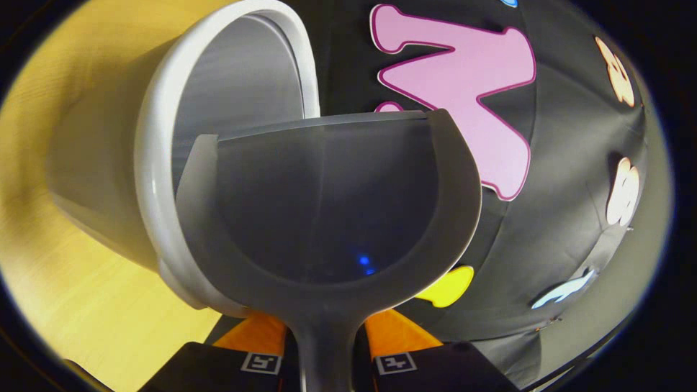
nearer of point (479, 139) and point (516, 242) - point (479, 139)
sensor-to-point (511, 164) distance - 29.9 cm
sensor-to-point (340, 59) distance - 29.2 cm
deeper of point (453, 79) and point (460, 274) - point (460, 274)
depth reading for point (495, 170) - 30.8 cm
